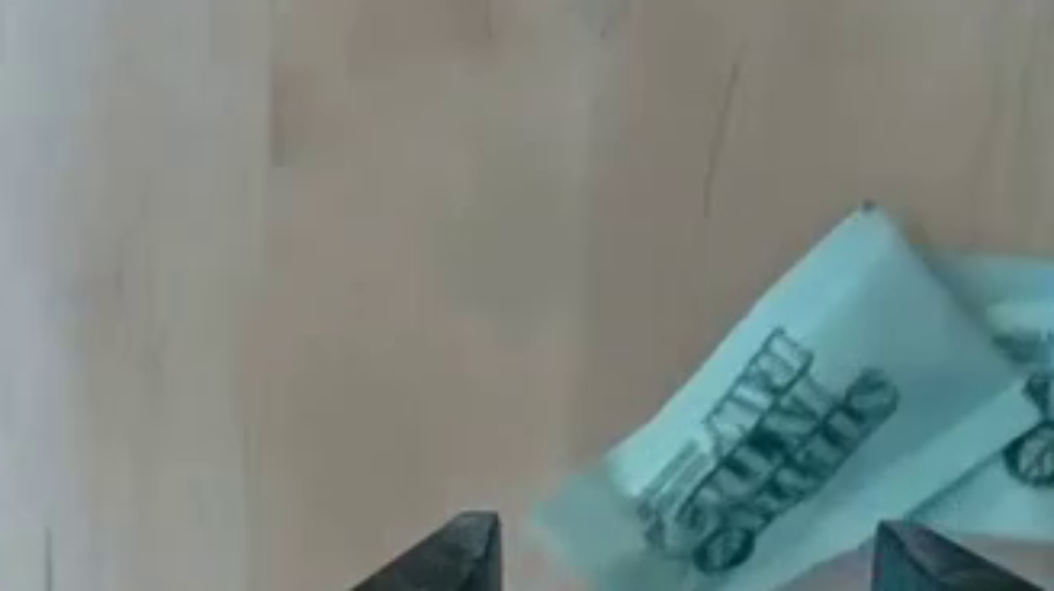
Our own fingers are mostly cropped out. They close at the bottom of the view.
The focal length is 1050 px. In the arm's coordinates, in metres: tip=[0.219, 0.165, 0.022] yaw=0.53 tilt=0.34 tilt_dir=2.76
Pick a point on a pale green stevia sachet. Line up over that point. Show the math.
Pale green stevia sachet: at (853, 399)
Going straight down, the gripper lands at: (727, 529)
Error right in the image ≈ 0.015 m
Error up in the image ≈ 0.016 m
Image right, in the arm's axes = (cos(yaw), sin(yaw)) = (cos(0.53), sin(0.53)) = (0.863, 0.506)
Image up, in the arm's axes = (-sin(yaw), cos(yaw)) = (-0.506, 0.863)
Move = error right · image right + error up · image up = 0.015 · (0.863, 0.506) + 0.016 · (-0.506, 0.863) = (0.005, 0.021) m
New position = tip + move = (0.219, 0.165) + (0.005, 0.021) = (0.224, 0.186) m
Length of the move = √(0.005² + 0.021²) = 0.022 m
Lined up to begin with (within 0.02 m)? 0.022 ≥ 0.02, so no
